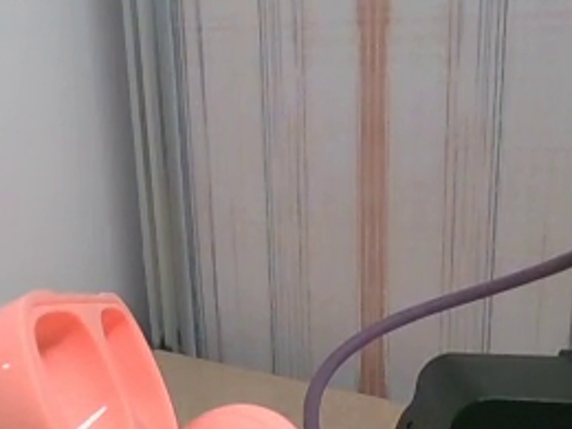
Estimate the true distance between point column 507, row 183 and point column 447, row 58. 0.121 m
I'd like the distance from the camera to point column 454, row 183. 0.802 m
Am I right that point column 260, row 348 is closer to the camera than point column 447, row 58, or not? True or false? False
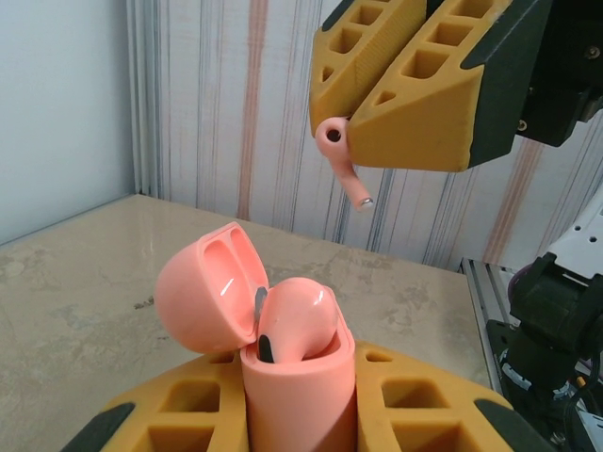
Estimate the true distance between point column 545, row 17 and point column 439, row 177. 0.618 m
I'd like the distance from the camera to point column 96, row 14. 0.717 m
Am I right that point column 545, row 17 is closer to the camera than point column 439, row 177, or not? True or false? True
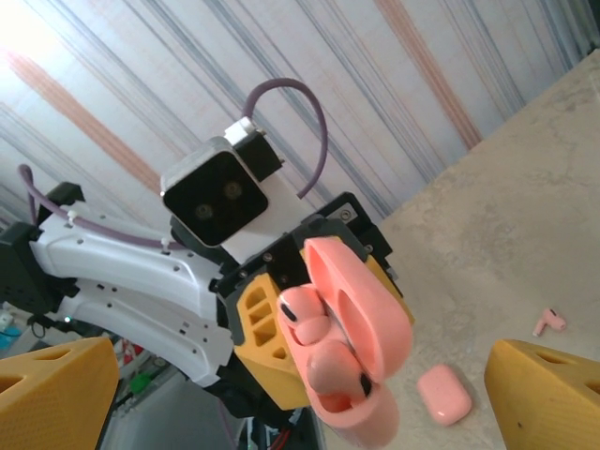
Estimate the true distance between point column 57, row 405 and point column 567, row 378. 0.100 m
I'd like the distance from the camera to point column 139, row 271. 0.337 m
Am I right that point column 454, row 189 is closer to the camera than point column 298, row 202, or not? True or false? False
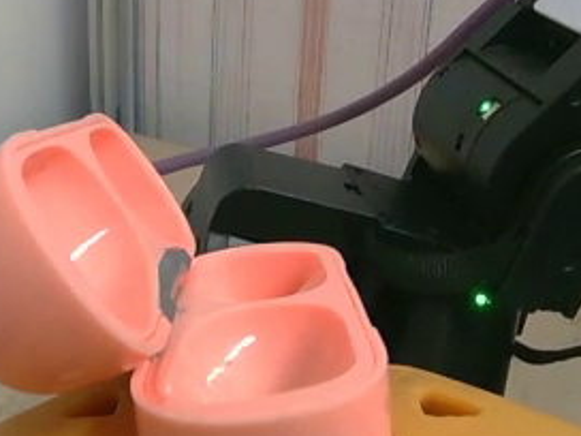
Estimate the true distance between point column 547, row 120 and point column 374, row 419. 0.202 m
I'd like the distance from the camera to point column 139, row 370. 0.070 m
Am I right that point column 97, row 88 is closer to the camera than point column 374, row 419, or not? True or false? False
